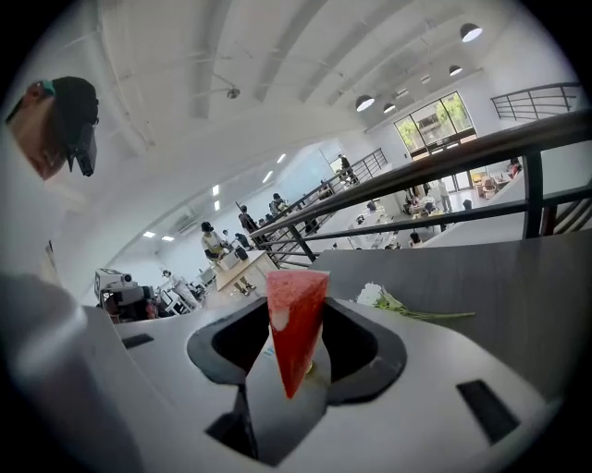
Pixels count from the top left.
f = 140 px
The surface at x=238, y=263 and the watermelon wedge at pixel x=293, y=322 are 2.15 m apart.
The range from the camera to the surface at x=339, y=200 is 0.61 m.
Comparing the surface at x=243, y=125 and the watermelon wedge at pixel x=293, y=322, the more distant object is the surface at x=243, y=125.
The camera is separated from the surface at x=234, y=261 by 2.10 m.
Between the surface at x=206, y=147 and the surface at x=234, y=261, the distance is 1.90 m.
